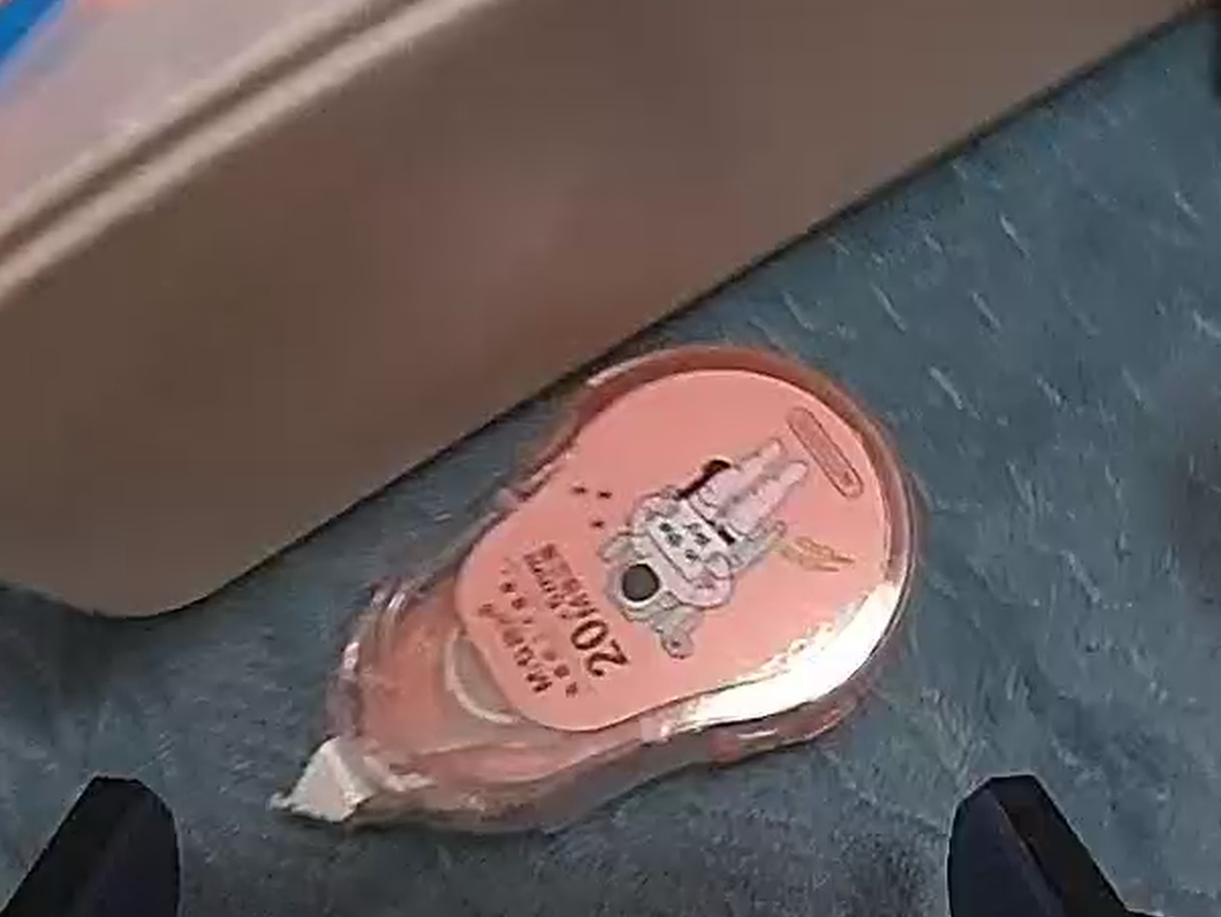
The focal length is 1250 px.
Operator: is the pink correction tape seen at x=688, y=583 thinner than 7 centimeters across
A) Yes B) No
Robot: A
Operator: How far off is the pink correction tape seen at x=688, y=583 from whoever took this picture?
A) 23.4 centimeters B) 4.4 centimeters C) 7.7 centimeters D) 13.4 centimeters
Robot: D
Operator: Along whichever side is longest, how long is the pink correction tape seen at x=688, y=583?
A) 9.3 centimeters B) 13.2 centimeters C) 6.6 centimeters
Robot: C
